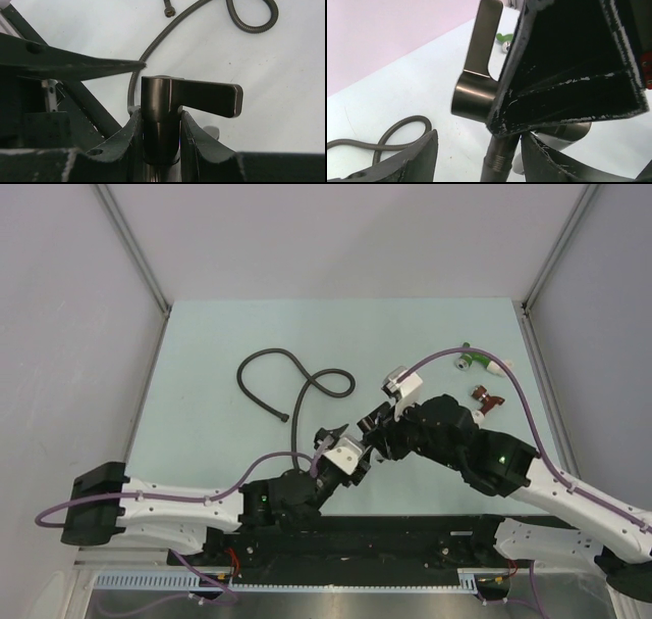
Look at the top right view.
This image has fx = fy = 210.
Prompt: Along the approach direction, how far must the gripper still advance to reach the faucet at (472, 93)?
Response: 1.0 centimeters

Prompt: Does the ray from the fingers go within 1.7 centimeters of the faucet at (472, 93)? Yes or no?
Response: no

